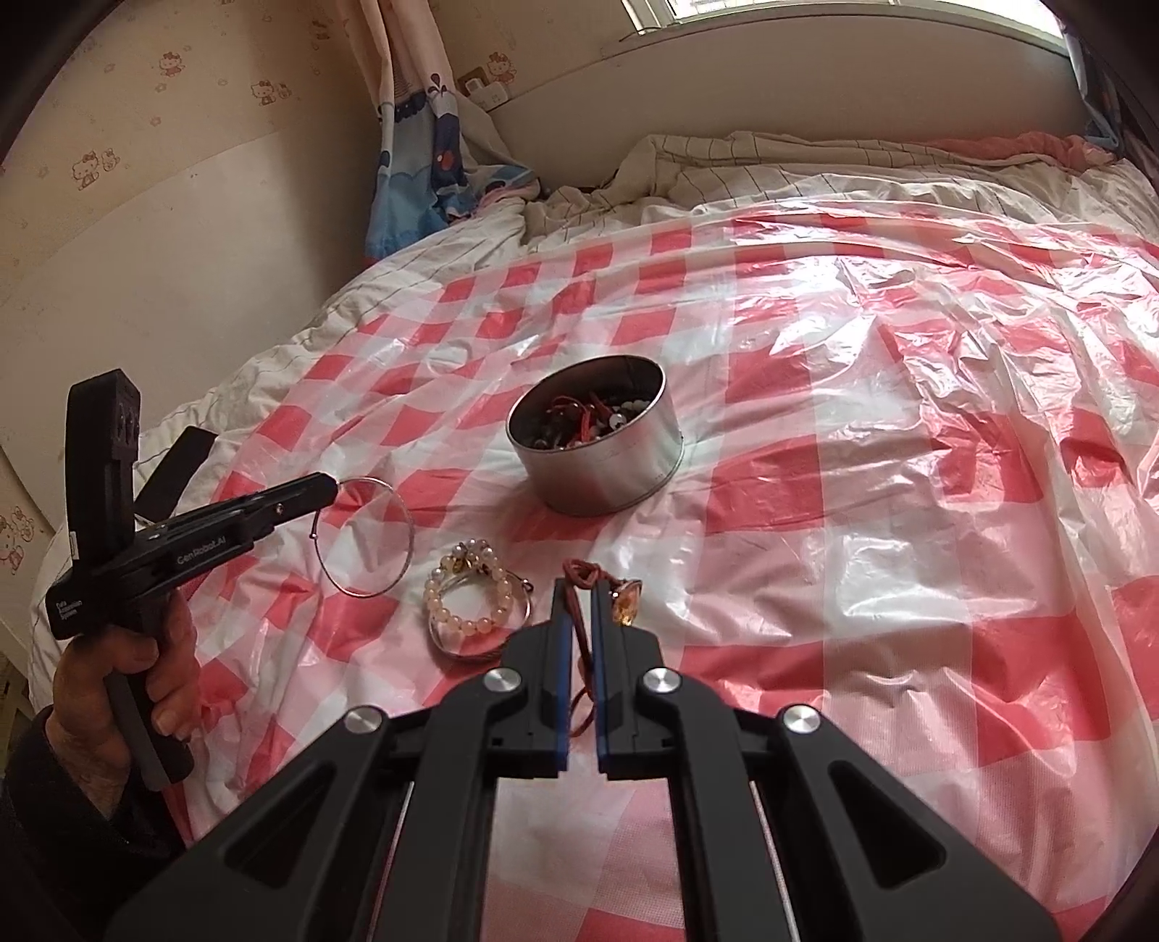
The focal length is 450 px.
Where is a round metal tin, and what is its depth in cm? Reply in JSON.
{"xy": [601, 464], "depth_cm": 22.6}
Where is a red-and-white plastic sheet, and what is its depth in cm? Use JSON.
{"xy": [905, 435], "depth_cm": 16.6}
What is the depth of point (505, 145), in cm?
90.2
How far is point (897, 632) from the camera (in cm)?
12.0
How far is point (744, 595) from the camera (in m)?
0.17
